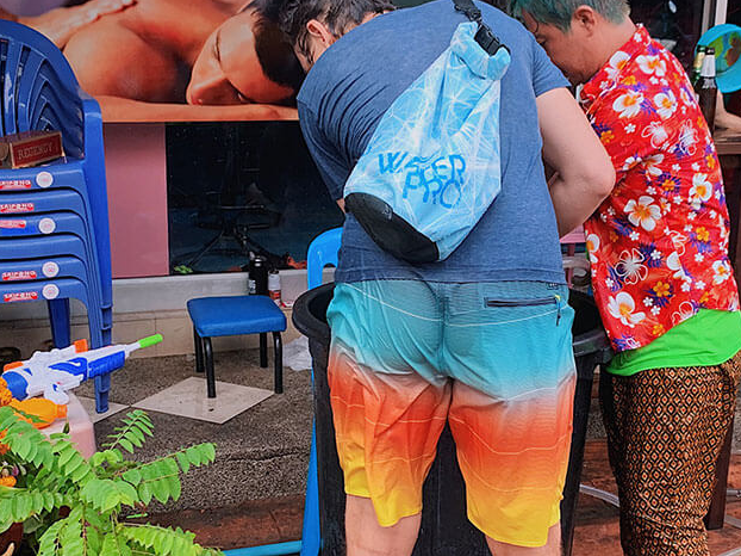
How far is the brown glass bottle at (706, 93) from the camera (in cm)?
378.3
